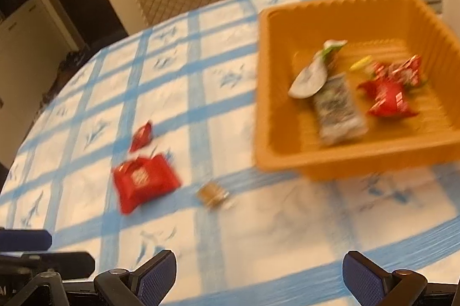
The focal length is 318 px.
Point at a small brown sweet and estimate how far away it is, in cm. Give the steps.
Location: (212, 193)
Edge pixels: (202, 185), (221, 204)
Apparent span = √((221 − 202)² + (204 − 185)²) = 27 px
Physical span ≈ 2.6 cm
Depth = focal length × physical span / apparent span = 318 × 2.6 / 27 = 30.6 cm
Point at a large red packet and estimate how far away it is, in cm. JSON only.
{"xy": [144, 178], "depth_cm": 30.5}
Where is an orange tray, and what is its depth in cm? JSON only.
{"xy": [382, 153], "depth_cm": 20.5}
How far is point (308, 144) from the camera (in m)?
0.308
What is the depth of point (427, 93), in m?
0.307
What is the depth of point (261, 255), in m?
0.254
